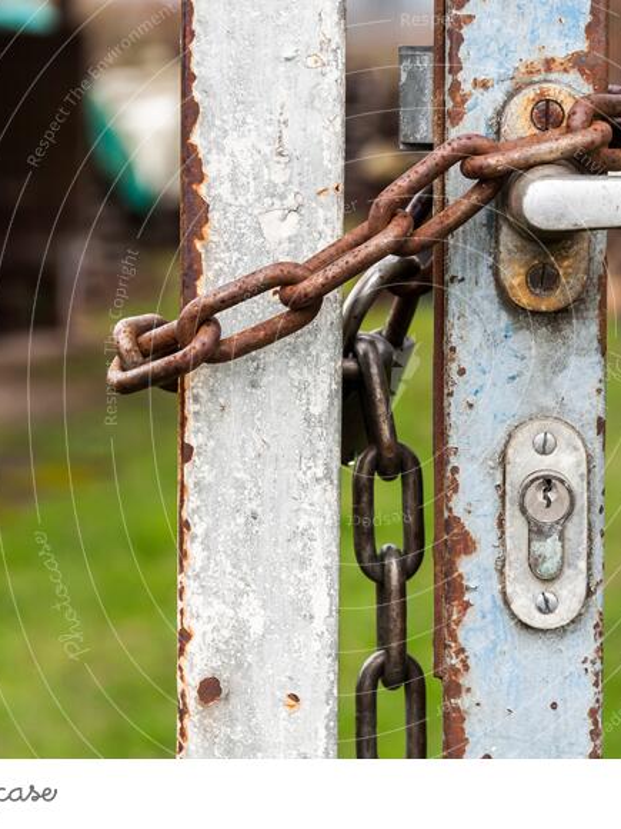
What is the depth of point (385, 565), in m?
0.92
